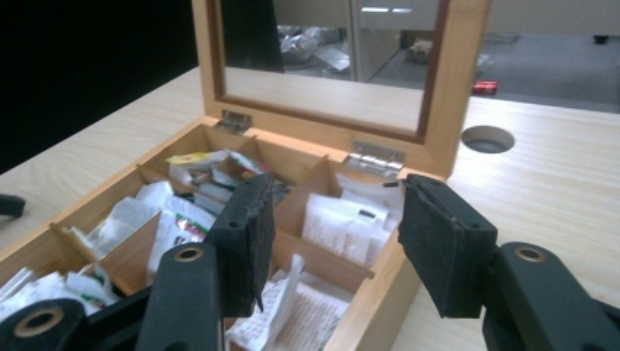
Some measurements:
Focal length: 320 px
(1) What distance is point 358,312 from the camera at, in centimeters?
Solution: approx. 13.8 centimeters
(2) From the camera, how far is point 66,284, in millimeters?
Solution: approx. 173 millimeters
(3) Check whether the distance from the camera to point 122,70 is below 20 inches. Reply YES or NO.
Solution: NO
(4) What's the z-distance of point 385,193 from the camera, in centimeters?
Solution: approx. 20.4 centimeters
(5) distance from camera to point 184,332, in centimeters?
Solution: approx. 4.7 centimeters
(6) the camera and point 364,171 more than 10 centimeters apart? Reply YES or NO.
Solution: YES
